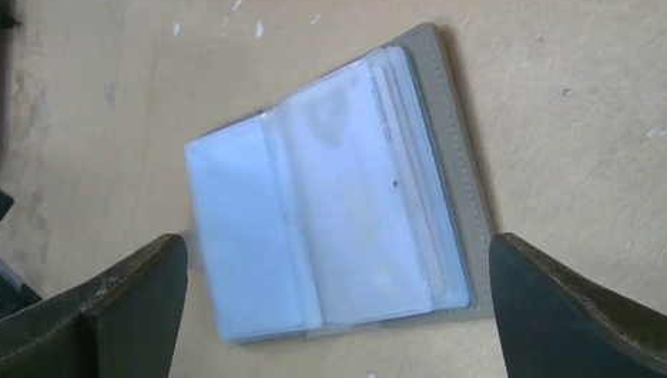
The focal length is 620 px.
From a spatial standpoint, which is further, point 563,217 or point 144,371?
point 563,217

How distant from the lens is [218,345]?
32.9 cm

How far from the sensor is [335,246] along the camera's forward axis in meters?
0.24

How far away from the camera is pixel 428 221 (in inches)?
8.47

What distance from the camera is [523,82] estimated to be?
197 mm

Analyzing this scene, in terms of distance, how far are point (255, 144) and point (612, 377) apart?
210mm

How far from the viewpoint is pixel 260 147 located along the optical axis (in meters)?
0.27

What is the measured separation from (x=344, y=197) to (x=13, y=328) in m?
0.16

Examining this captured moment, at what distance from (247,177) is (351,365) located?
93mm

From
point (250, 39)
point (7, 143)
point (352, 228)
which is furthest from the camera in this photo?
point (7, 143)

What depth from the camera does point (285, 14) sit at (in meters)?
0.28

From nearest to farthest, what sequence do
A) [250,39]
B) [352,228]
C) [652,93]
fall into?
[652,93] < [352,228] < [250,39]

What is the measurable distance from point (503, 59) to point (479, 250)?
0.06 m

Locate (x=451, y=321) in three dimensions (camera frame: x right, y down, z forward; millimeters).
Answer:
(43, 48, 224)

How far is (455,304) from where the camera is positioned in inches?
8.31

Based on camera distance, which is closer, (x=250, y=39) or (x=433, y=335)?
(x=433, y=335)

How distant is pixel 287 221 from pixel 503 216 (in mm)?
97

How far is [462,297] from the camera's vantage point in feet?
0.69

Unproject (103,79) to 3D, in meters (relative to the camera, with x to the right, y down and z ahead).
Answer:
(-0.148, -0.071, 0.399)

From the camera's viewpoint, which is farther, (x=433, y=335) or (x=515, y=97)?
(x=433, y=335)

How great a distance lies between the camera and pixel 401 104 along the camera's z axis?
219 millimetres

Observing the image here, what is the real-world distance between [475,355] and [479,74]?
0.321 feet

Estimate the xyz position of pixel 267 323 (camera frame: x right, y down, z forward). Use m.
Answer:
(-0.029, 0.059, 0.275)
